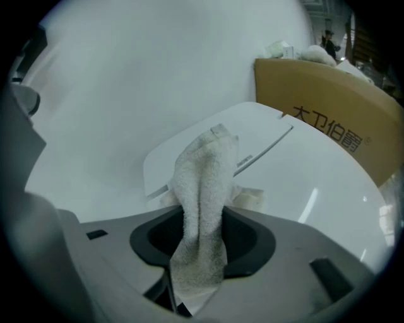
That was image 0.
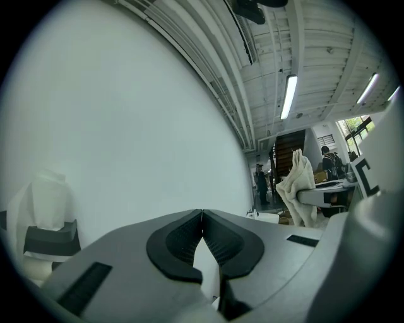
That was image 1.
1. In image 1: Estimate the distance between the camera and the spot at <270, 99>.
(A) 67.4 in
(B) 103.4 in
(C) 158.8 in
A
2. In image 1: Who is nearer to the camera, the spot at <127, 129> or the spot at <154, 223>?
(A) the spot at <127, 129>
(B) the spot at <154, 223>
B
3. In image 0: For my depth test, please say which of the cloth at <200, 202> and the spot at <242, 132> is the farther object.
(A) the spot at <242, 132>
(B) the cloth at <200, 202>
A
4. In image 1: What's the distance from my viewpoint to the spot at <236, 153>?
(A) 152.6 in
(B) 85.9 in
B
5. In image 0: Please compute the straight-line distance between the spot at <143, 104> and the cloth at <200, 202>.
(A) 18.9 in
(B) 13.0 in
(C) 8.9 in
B
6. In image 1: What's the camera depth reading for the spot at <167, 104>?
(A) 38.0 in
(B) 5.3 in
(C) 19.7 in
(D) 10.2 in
C
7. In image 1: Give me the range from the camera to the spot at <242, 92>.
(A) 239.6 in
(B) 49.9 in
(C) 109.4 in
B
